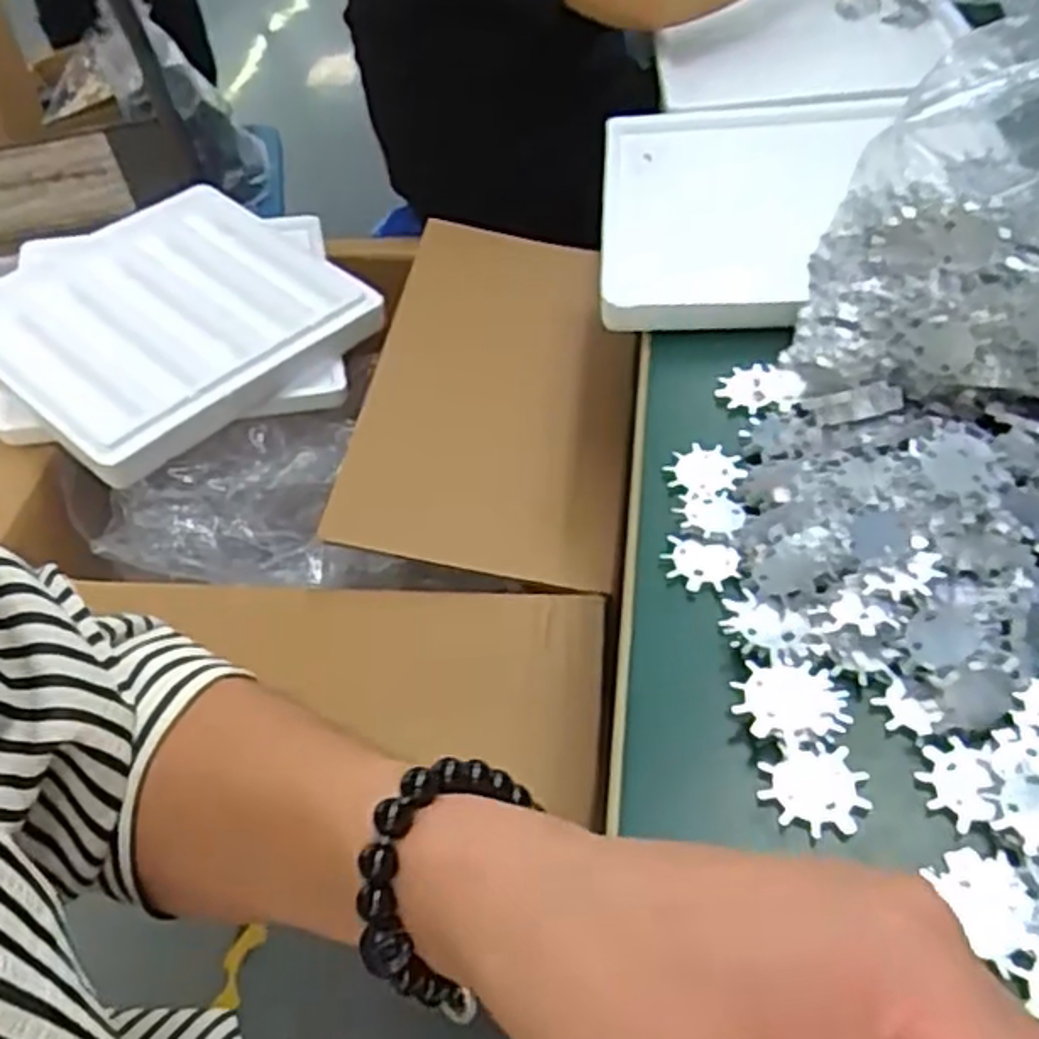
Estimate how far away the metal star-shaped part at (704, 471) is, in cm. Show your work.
Edge pixels: (665, 466), (744, 476)
Actual size ≈ 4.1 cm
Size in pixels = √((744 - 665)² + (476 - 466)²) = 80 px
Focal length ≈ 960 px
Distance from the camera = focal length × actual size / size in pixels = 960 × 4.1 / 80 = 49.2 cm
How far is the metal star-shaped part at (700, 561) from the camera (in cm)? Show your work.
Edge pixels: (662, 559), (738, 572)
Actual size ≈ 3.7 cm
Size in pixels = √((738 - 662)² + (572 - 559)²) = 77 px
Distance from the camera = focal length × actual size / size in pixels = 960 × 3.7 / 77 = 46.1 cm
